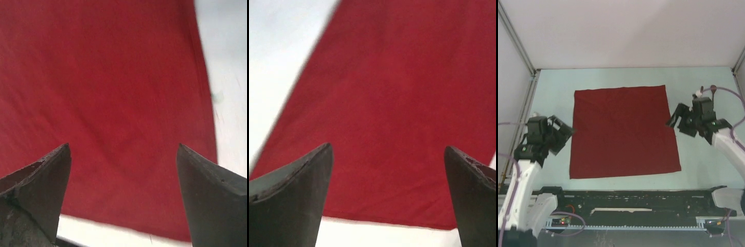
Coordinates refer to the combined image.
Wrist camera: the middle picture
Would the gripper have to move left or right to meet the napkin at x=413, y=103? right
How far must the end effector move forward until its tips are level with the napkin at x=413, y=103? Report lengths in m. 0.162
